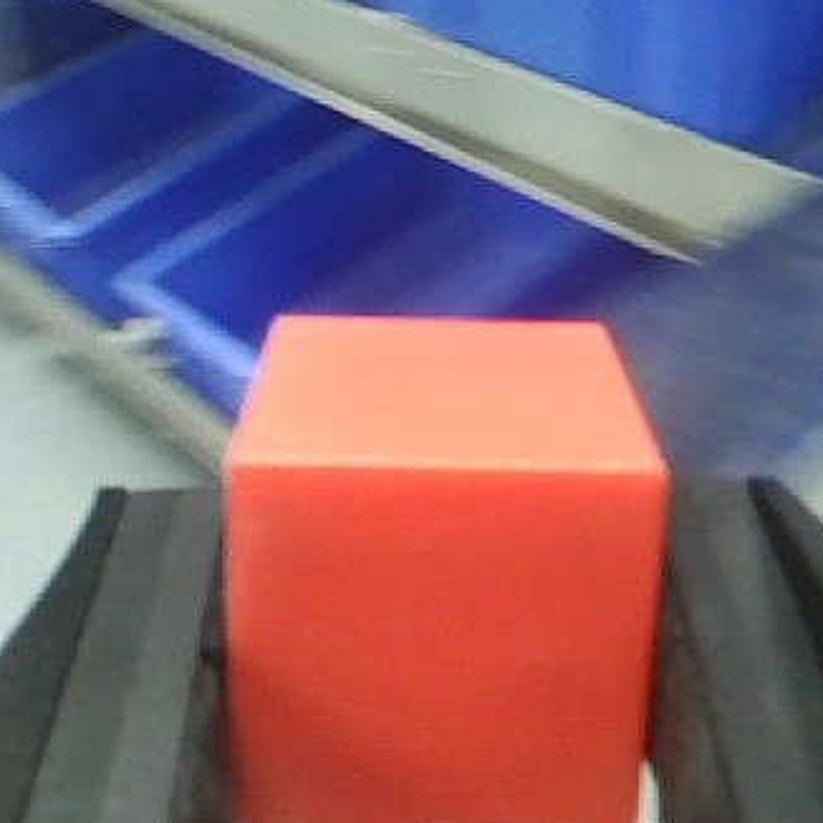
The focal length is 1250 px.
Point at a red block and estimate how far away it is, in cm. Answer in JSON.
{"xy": [440, 579], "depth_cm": 10.2}
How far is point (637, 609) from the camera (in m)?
0.106
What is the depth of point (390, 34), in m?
0.863
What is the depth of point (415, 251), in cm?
145.7
